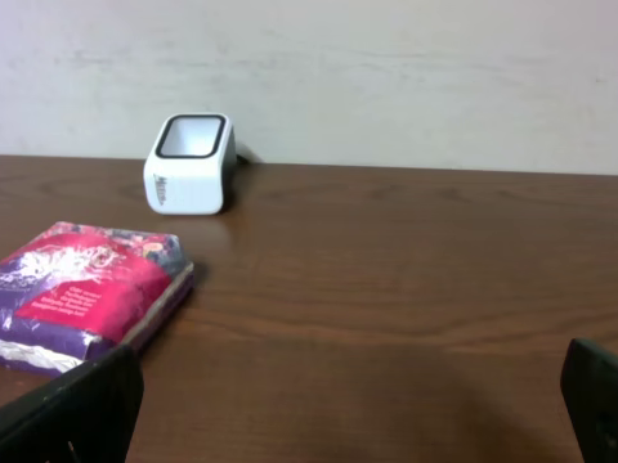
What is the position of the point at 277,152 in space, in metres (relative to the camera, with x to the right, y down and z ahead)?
(-0.045, -0.115, 0.614)

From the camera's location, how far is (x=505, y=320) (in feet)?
1.07

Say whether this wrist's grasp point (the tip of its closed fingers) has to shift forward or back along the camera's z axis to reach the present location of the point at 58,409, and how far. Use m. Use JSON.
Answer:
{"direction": "back", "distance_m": 0.023}

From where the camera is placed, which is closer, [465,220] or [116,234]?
[116,234]

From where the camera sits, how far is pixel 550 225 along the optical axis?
44.7cm

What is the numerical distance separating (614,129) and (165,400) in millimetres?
612

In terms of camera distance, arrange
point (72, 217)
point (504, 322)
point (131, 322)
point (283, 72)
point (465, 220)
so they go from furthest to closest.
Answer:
point (283, 72) > point (72, 217) > point (465, 220) > point (504, 322) > point (131, 322)

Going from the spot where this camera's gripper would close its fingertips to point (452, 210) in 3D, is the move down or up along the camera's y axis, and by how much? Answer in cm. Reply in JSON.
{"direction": "up", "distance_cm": 6.0}

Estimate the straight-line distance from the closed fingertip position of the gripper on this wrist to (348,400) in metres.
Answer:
0.20

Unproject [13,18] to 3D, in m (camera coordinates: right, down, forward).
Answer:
(-0.383, -0.278, 0.574)

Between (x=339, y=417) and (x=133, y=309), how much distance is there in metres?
0.16

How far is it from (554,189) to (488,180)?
3.29 inches

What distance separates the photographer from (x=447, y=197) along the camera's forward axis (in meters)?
0.51

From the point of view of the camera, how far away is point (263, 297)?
1.205ft

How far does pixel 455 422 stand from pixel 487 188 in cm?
35.6

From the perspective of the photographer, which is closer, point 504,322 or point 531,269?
point 504,322

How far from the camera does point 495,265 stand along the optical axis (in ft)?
1.28

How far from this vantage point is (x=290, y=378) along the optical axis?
0.29 metres

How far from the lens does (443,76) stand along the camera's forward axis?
52.4cm

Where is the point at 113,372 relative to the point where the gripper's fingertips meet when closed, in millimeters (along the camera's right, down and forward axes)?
(-47, -7, -9)

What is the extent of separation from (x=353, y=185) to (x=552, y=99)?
0.934 ft

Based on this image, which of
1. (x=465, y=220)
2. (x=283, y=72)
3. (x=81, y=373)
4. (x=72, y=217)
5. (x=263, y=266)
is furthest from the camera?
(x=283, y=72)

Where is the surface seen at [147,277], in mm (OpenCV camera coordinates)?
(-118, 34, 319)

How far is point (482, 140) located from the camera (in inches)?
21.99

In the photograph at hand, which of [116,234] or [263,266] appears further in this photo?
[263,266]

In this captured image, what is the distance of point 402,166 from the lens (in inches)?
23.42

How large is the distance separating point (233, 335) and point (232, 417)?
2.87 inches
